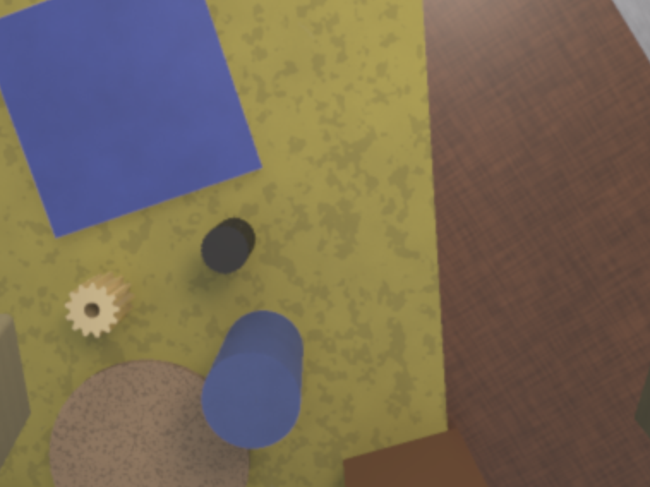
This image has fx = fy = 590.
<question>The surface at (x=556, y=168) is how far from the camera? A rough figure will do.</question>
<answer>Roughly 28 centimetres from the viewpoint.</answer>
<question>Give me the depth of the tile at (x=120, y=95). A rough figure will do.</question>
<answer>The depth is 27 centimetres.</answer>
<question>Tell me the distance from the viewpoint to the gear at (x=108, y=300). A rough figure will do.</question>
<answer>Roughly 26 centimetres.</answer>
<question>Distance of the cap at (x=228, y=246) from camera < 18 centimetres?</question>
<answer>no</answer>
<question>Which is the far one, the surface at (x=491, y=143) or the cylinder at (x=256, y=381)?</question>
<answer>The surface at (x=491, y=143) sits farther back.</answer>
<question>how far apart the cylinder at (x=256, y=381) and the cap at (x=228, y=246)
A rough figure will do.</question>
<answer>Straight line: 6 centimetres.</answer>
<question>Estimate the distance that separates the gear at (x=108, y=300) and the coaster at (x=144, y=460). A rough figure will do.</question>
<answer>Looks like 9 centimetres.</answer>
